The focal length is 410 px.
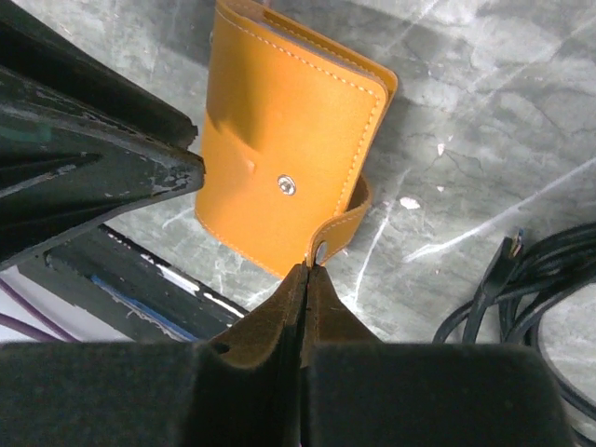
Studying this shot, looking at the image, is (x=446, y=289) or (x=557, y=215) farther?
(x=446, y=289)

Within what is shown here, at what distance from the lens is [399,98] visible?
150 mm

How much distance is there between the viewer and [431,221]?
17.3cm

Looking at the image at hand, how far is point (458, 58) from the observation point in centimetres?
13.4

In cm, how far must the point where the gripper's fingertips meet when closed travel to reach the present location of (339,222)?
2.2

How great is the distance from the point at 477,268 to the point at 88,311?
1.113ft

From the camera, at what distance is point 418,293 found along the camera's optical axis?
198 mm

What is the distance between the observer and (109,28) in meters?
0.194

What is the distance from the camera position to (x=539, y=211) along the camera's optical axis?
149mm

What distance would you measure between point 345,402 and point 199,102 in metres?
0.185

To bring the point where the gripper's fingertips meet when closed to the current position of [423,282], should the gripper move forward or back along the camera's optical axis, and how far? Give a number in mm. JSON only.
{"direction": "forward", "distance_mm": 44}

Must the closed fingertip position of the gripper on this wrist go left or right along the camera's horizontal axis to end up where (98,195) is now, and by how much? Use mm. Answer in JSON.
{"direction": "left", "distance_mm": 68}

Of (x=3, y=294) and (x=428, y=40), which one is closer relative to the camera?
(x=428, y=40)

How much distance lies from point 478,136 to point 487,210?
3.2 centimetres

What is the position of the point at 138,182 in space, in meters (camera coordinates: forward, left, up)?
(0.136, 0.052, 0.014)

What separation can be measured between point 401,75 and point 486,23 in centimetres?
3.2

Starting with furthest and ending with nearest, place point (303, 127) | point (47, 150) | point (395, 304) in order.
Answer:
point (395, 304), point (303, 127), point (47, 150)

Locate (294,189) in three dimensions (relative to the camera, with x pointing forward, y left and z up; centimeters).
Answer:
(15.7, 0.1, 1.3)

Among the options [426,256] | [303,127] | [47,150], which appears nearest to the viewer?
[47,150]

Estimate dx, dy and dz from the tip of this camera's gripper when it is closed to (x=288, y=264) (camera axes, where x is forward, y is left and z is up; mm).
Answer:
(34, 8, 0)

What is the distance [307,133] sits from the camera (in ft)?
0.465

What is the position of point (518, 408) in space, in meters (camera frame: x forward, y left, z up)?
(0.029, -0.016, -0.014)

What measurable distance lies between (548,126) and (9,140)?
6.41 inches

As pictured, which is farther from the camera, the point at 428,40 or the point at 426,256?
the point at 426,256

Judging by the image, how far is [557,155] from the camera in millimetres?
136

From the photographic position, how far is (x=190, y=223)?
0.810ft

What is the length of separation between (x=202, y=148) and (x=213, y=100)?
2.5cm
